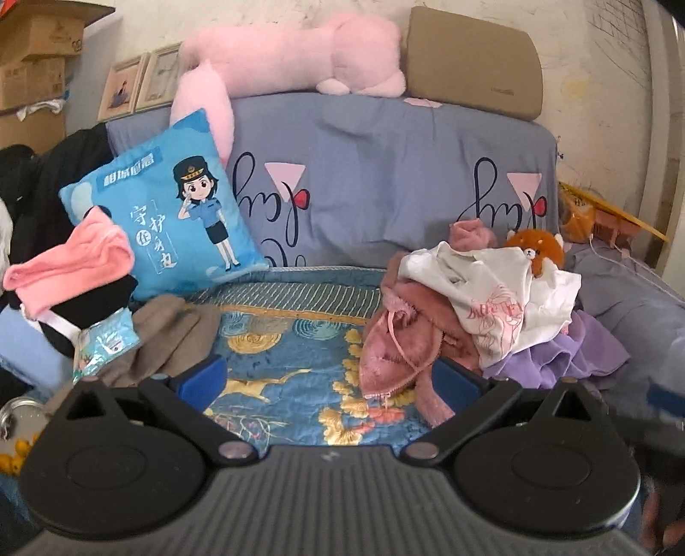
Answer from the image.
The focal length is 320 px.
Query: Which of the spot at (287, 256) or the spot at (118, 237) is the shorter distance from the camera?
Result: The closer one is the spot at (118, 237).
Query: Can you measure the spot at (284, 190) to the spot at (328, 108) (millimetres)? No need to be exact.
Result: My estimate is 234 mm.
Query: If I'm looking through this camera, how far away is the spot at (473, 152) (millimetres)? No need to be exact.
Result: Approximately 676 mm.
